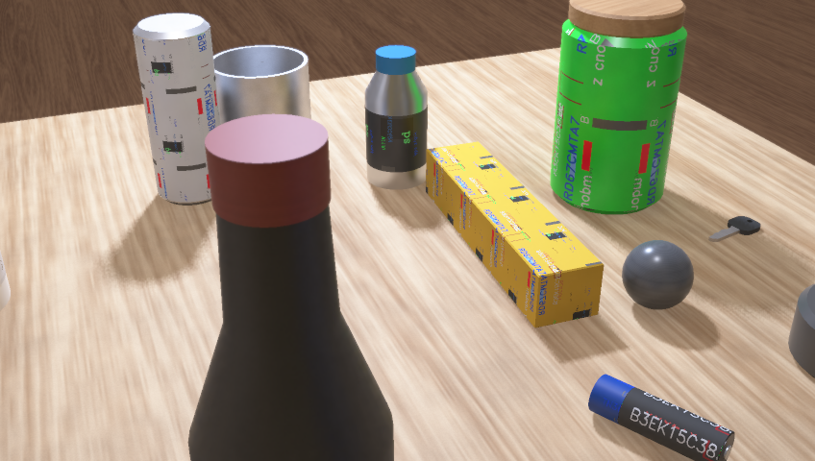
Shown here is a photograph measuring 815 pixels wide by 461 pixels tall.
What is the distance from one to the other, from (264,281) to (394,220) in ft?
1.450

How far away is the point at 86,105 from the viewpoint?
3.081 m

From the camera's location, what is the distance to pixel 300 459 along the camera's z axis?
0.241 metres

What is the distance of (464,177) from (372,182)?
10.1cm

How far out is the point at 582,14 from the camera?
617 mm

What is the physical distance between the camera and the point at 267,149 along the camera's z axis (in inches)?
8.54

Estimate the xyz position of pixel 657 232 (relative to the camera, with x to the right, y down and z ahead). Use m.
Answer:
(0.178, 0.002, 0.649)

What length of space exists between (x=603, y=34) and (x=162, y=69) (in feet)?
0.991

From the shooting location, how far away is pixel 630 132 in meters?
0.634

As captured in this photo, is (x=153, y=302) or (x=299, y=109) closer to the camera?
(x=153, y=302)

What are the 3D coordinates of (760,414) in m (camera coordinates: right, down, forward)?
(0.186, 0.097, 0.480)

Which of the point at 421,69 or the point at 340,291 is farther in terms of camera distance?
the point at 421,69

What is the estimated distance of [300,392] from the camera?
238 millimetres

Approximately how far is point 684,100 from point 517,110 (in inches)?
6.50

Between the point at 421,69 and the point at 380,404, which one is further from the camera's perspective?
the point at 421,69

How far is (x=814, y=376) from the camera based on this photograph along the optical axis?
500 mm

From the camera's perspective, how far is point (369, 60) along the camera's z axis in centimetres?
347.7

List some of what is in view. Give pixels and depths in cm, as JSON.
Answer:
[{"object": "bottle", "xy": [396, 121], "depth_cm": 68.2}, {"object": "key", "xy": [736, 228], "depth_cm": 64.8}]
